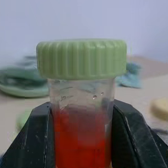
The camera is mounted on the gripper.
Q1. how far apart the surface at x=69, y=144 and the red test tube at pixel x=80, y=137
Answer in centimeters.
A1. 0.5 cm

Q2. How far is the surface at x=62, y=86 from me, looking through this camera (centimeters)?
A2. 7.6 cm

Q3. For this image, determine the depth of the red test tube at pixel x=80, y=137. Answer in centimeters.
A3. 8.0 cm

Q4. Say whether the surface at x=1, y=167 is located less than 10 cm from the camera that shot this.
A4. yes

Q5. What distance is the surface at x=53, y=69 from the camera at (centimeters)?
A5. 7.2 cm

